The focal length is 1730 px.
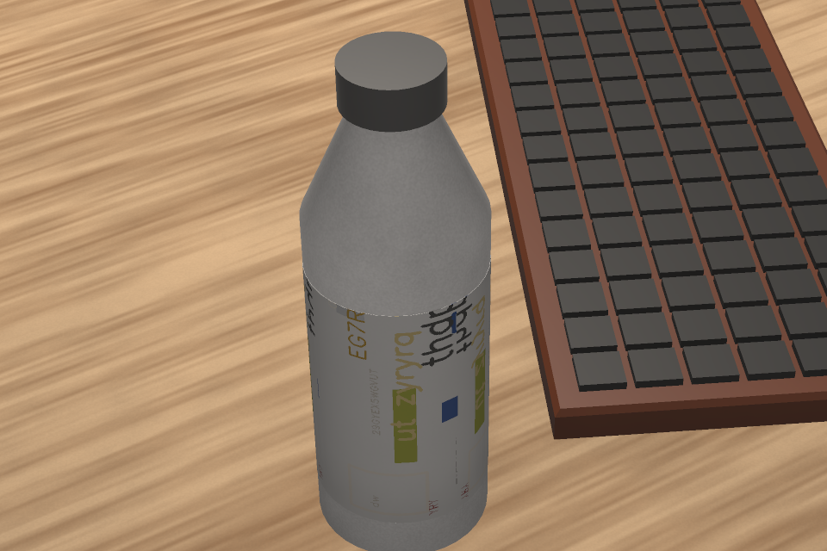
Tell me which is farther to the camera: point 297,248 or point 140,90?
point 140,90

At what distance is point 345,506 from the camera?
535mm

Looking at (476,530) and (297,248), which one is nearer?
(476,530)

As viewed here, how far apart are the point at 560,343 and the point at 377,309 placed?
0.134 meters

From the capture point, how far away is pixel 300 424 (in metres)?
0.587

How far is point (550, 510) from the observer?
21.81 inches

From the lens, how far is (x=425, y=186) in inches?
18.31

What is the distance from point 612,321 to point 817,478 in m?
0.090

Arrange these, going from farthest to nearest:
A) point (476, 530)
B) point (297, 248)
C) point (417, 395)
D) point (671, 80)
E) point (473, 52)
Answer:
point (473, 52), point (671, 80), point (297, 248), point (476, 530), point (417, 395)

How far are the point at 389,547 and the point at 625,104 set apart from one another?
9.93 inches

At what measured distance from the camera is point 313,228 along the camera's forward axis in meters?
0.479

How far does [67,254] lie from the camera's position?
0.664 meters

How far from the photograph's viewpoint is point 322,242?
18.73 inches

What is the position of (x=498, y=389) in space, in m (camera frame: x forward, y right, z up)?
(0.599, 0.029, -0.040)

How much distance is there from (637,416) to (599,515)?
0.129 feet

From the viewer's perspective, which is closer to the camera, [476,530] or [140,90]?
[476,530]

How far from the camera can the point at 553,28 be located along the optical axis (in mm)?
758

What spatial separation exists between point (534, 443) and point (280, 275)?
13.0 centimetres

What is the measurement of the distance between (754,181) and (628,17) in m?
0.131

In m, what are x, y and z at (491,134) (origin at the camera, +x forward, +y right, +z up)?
(0.720, 0.032, 0.059)

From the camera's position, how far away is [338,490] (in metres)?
0.533

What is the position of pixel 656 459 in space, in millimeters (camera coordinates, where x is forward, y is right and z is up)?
(571, 80, -61)

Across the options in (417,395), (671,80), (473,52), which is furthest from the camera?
(473,52)
